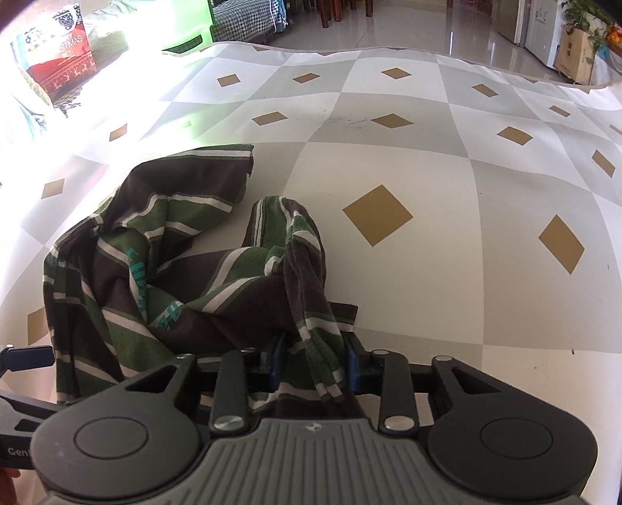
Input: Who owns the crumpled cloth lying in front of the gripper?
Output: I can't tell from the photo who owns it.
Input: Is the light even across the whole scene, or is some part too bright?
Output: The left side is so bright that it looks washed out.
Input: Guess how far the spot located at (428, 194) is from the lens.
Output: The camera is 8.8 inches from the spot located at (428, 194).
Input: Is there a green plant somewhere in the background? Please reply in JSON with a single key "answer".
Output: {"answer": "yes"}
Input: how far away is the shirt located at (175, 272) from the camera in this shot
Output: I'd estimate 7.7 inches.
